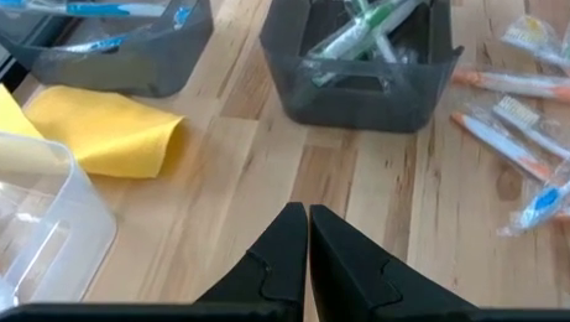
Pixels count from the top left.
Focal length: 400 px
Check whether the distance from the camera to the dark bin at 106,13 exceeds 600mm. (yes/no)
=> No.
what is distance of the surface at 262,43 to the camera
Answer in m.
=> 0.291m.
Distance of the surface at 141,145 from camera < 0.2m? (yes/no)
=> No.
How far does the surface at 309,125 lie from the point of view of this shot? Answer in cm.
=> 34.5cm.
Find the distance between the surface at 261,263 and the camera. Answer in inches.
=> 2.8in.
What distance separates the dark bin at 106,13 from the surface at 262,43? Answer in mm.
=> 211mm.
